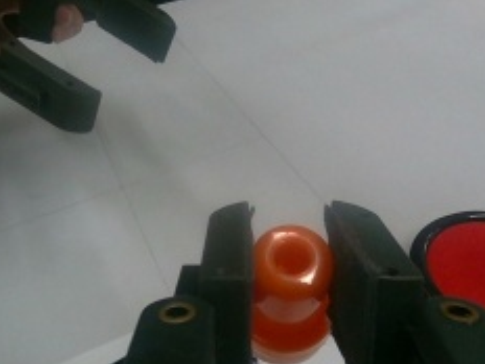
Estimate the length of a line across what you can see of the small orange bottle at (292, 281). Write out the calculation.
Physical size ≈ 2.9 cm
Edge pixels: (290, 363), (294, 227)
Size in pixels = √((294 − 290)² + (363 − 227)²) = 136 px
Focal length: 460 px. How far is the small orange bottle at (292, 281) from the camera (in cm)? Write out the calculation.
Depth = focal length × physical size ÷ size in pixels = 460 × 2.9 ÷ 136 = 9.8 cm
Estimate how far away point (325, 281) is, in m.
0.092
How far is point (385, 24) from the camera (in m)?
0.380
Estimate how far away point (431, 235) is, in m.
0.204
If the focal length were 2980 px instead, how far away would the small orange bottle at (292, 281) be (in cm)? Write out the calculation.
Depth = focal length × physical size ÷ size in pixels = 2980 × 2.9 ÷ 136 = 63.5 cm
